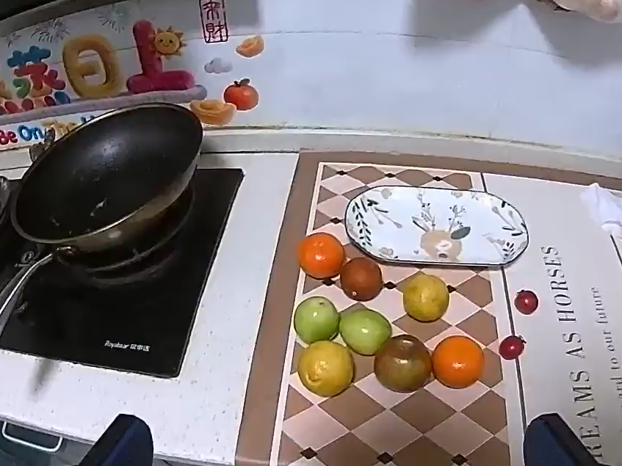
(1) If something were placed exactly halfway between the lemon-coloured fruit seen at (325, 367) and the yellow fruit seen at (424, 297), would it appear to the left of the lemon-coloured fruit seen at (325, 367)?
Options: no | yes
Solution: no
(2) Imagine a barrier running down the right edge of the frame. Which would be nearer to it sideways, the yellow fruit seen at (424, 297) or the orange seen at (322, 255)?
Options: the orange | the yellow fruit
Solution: the yellow fruit
